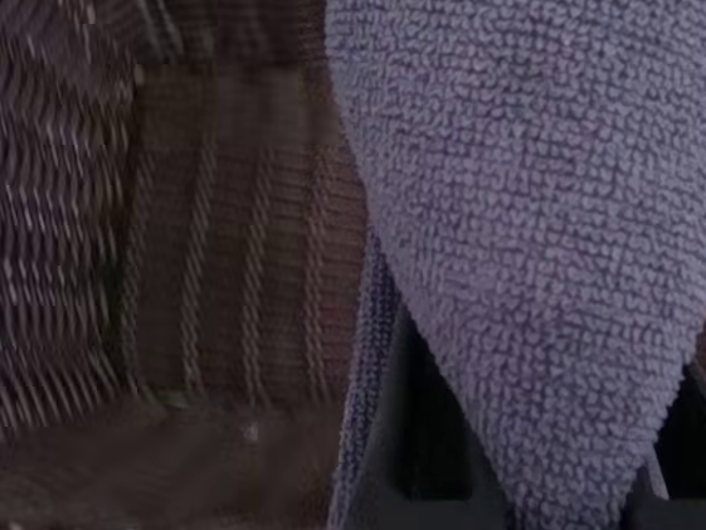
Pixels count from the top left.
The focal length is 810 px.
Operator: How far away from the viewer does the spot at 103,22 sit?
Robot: 11.1 inches or so.
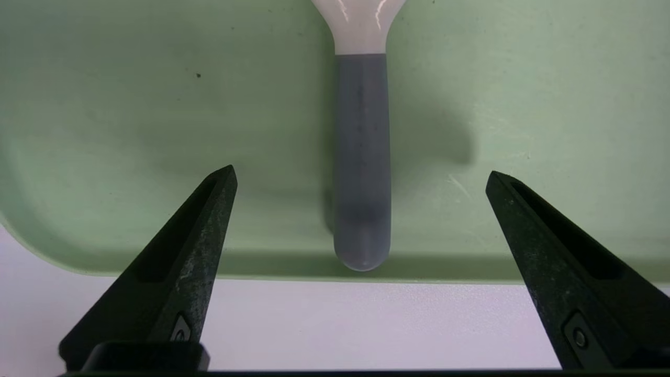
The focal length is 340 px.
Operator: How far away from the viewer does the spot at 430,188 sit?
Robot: 5.8 inches or so.
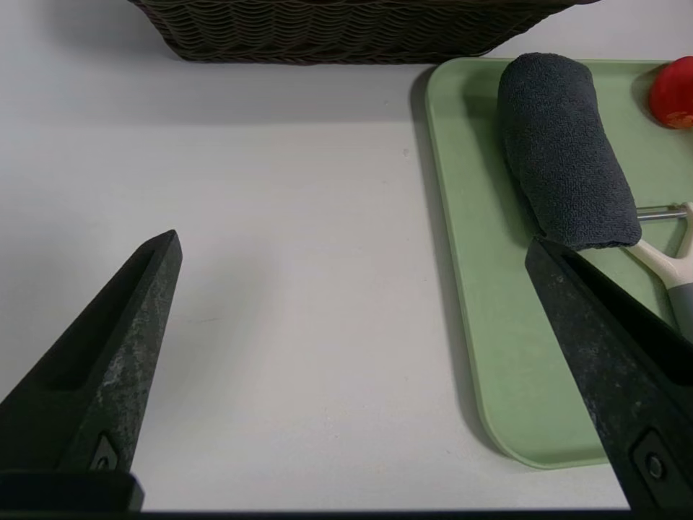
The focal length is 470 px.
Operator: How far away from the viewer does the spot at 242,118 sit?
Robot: 12.0 inches or so.
